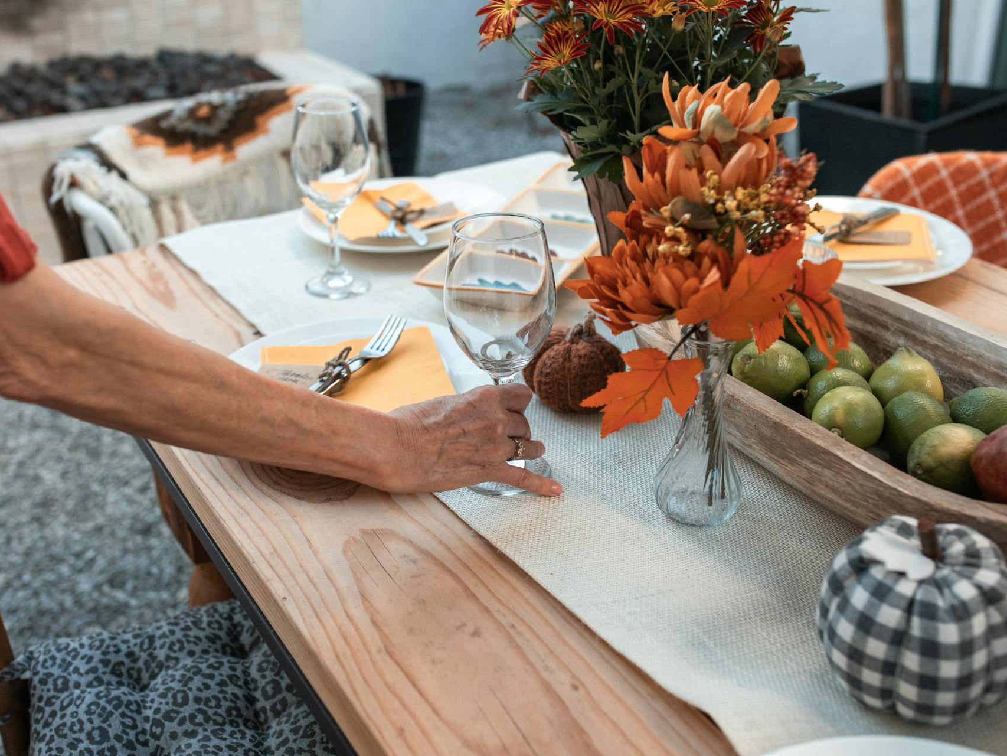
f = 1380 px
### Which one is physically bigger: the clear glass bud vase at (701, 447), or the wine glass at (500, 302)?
The wine glass

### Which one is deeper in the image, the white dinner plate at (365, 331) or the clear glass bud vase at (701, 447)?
The white dinner plate

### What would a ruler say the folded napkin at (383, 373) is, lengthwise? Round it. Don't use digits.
Sixteen centimetres

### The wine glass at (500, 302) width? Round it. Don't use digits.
Eight centimetres

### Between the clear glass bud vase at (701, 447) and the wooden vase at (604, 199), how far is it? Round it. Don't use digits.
Thirty-one centimetres

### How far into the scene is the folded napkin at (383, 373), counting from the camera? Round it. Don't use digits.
One hundred eighteen centimetres

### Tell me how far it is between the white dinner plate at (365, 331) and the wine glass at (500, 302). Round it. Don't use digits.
Twenty-five centimetres

